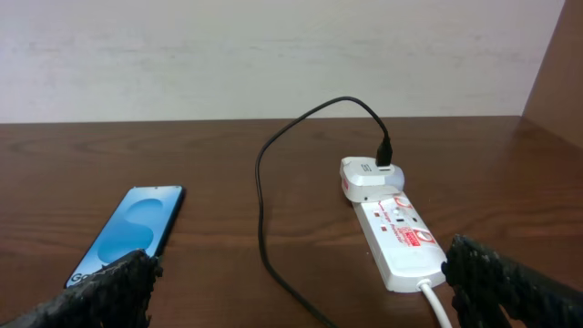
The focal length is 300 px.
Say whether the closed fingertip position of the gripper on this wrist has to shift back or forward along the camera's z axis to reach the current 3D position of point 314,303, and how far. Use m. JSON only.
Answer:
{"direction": "forward", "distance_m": 0.165}

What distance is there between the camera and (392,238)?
29.3 centimetres

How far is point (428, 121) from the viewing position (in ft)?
1.979

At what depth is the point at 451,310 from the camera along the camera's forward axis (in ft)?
0.822

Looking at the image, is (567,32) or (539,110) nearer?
(567,32)

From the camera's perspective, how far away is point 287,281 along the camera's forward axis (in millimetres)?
279

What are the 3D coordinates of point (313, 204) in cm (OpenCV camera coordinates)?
(3.2, 5.3, 37.7)

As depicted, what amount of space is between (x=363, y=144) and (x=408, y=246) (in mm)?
262

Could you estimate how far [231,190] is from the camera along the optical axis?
402 millimetres

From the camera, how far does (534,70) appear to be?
58.5cm

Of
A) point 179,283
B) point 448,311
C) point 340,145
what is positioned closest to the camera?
point 448,311

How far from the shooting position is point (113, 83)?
0.557m

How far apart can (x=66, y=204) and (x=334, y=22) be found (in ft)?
1.655

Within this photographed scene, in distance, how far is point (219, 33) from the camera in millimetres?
526

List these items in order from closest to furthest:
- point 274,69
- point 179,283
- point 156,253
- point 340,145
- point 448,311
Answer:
1. point 448,311
2. point 179,283
3. point 156,253
4. point 340,145
5. point 274,69

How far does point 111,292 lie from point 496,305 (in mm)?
96

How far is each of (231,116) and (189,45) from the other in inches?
5.97

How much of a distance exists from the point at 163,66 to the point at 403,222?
1.603 feet

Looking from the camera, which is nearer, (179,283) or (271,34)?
(179,283)

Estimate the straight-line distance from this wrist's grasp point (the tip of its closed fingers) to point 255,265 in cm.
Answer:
21.4

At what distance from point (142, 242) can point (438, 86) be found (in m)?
0.588

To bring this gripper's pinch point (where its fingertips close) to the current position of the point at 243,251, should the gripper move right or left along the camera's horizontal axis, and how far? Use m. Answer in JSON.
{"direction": "left", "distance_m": 0.047}

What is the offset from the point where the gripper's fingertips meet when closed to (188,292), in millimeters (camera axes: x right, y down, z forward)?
(-92, 84, 175)

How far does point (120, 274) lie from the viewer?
7.7 cm

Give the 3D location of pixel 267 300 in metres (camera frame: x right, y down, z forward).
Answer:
(-0.019, 0.122, 0.263)

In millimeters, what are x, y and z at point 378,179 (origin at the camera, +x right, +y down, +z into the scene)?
(101, 19, 333)

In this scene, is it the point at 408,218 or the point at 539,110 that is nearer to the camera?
the point at 408,218
